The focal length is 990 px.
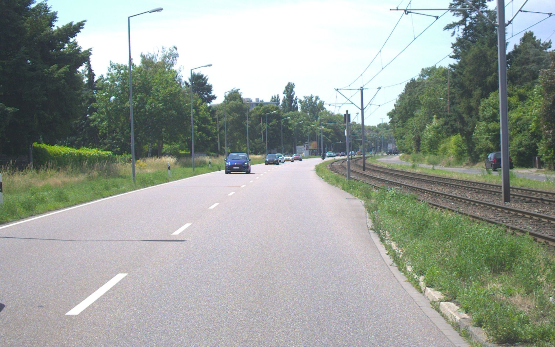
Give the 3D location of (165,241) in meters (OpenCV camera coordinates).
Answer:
(-1.94, 1.26, 17.51)

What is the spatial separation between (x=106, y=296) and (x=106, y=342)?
2511 mm

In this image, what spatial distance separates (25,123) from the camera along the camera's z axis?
58.0 metres

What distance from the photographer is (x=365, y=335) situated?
338 inches

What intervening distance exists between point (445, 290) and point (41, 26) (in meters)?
54.2

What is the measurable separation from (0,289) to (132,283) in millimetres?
1901

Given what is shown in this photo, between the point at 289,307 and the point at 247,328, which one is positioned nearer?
the point at 247,328

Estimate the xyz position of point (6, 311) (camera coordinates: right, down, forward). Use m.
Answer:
(-2.65, 1.38, 9.75)

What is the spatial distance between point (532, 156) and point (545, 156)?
3.32 ft

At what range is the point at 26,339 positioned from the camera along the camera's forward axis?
8.27 metres

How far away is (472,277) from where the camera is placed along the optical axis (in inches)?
412

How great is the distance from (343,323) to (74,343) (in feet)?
8.12

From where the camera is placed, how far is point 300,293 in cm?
1097

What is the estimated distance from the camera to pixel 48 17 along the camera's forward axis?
198 feet

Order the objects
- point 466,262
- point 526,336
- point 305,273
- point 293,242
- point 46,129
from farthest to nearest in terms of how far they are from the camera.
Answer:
point 46,129, point 293,242, point 305,273, point 466,262, point 526,336

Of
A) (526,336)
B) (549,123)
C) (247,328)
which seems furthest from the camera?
(549,123)

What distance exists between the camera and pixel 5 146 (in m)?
61.4

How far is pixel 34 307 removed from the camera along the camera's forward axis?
10019 mm

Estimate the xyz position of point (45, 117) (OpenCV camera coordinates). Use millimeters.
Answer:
(-13777, -3143, 59344)

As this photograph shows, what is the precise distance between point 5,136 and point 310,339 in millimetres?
51800

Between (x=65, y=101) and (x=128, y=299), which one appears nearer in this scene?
(x=128, y=299)

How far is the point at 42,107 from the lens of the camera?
227 feet

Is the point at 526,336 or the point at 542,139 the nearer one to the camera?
the point at 526,336
